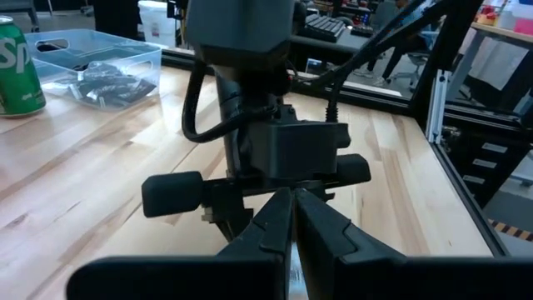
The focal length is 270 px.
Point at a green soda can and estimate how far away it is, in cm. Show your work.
Position in the image: (17, 67)
Edges: (22, 33), (22, 115)
Size in pixels = 115 - 33 = 82 px
True size ≈ 10.7 cm
Depth = focal length · true size / size in pixels = 270 · 10.7 / 82 = 35.2 cm
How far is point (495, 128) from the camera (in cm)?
54.9
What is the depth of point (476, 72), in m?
3.203
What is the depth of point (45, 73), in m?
0.433
